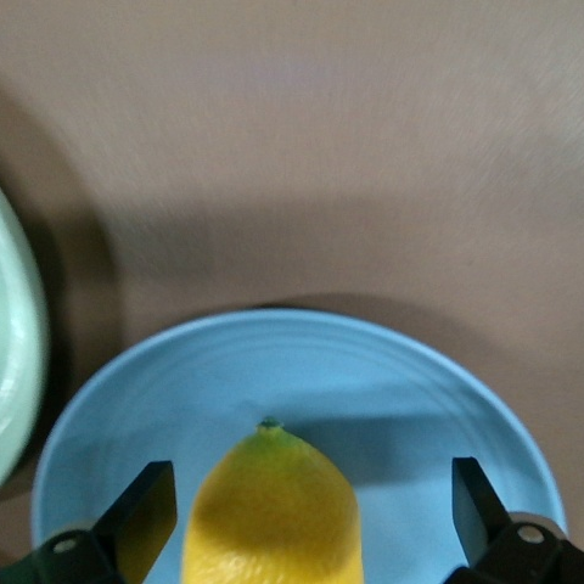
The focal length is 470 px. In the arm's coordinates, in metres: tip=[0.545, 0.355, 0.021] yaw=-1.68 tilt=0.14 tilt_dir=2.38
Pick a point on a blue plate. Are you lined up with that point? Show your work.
Blue plate: pixel (441, 402)
Spot straight below the gripper: (314, 465)
Error right in the image ≈ 0.044 m
Error up in the image ≈ 0.020 m
Image right, in the arm's axes = (cos(yaw), sin(yaw)) = (cos(-1.68), sin(-1.68)) = (-0.109, -0.994)
Image up, in the arm's axes = (-sin(yaw), cos(yaw)) = (0.994, -0.109)
Move = error right * image right + error up * image up = 0.044 * (-0.109, -0.994) + 0.020 * (0.994, -0.109) = (0.015, -0.046) m
New position = tip + move = (0.545, 0.355) + (0.015, -0.046) = (0.560, 0.309) m
Length of the move = sqrt(0.015^2 + (-0.046)^2) = 0.048 m
Lined up (within 0.02 m)? 0.048 >= 0.02, so no
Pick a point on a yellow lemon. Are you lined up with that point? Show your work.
Yellow lemon: pixel (276, 510)
Spot straight below the gripper: (314, 465)
Error right in the image ≈ -0.007 m
Error up in the image ≈ 0.002 m
Image right, in the arm's axes = (cos(yaw), sin(yaw)) = (cos(-1.68), sin(-1.68)) = (-0.109, -0.994)
Image up, in the arm's axes = (-sin(yaw), cos(yaw)) = (0.994, -0.109)
Move = error right * image right + error up * image up = -0.007 * (-0.109, -0.994) + 0.002 * (0.994, -0.109) = (0.003, 0.007) m
New position = tip + move = (0.545, 0.355) + (0.003, 0.007) = (0.548, 0.362) m
Length of the move = sqrt(0.003^2 + 0.007^2) = 0.008 m
Lined up (within 0.02 m)? 0.008 < 0.02, so yes
